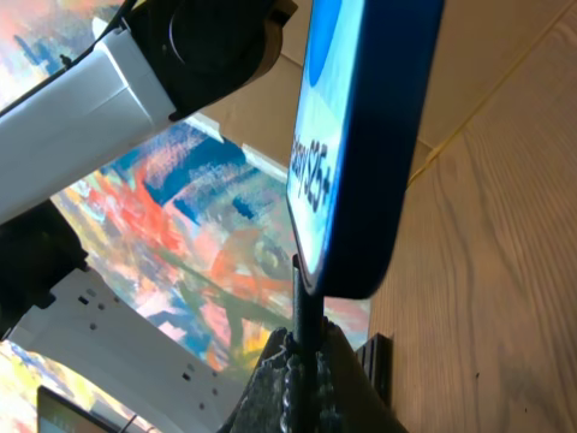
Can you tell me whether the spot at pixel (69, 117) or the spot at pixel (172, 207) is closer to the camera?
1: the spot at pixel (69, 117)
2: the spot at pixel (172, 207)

1

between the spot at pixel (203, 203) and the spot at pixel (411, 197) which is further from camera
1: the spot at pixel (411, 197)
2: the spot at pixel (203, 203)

2

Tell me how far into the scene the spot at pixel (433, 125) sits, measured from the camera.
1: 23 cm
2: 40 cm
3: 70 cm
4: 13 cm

3

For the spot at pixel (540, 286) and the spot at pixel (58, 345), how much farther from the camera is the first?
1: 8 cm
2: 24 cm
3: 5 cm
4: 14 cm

3

